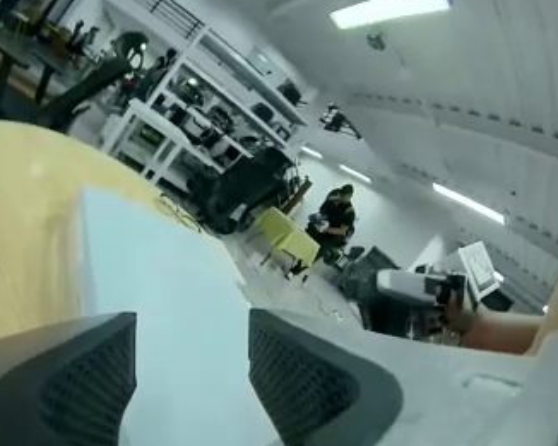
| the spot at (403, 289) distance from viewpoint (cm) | 27.1 |
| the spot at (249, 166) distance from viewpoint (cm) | 209.6 |
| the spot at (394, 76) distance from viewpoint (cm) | 293.1 |
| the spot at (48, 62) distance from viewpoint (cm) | 90.7 |
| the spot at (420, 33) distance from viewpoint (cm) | 204.9 |
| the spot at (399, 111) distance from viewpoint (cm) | 335.6 |
